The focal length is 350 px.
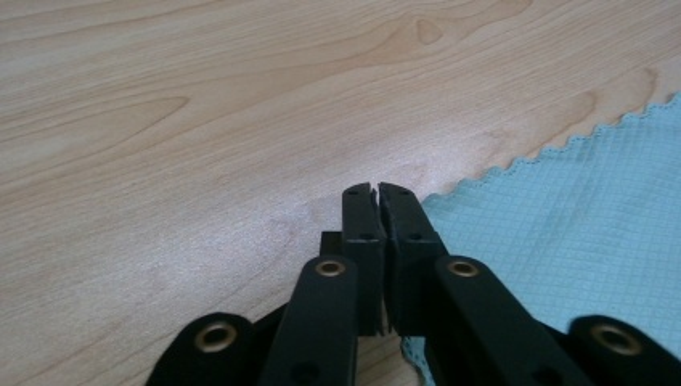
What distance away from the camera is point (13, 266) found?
4.08 inches

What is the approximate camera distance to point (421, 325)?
7.9 cm

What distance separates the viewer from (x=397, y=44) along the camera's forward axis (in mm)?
150

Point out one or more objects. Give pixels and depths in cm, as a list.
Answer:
- cloth [579, 225]: 11.8 cm

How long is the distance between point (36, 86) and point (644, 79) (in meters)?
0.246

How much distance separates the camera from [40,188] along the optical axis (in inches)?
4.49

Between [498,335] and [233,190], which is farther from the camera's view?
[233,190]

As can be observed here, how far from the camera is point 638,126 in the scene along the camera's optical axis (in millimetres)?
138

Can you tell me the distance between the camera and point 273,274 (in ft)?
0.350

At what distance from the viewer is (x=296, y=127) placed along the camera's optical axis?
5.08 inches

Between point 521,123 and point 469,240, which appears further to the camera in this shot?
point 521,123

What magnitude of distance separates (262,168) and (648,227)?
0.135m

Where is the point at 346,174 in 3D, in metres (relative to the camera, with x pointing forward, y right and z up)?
(0.122, 0.002, 0.007)

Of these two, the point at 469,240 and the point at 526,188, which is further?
the point at 526,188

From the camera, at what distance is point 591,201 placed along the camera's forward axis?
12.3cm

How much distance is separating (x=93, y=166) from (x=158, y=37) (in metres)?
0.062

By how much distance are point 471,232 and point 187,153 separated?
9.8 cm

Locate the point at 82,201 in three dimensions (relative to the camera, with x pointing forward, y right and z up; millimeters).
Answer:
(113, -84, -3)
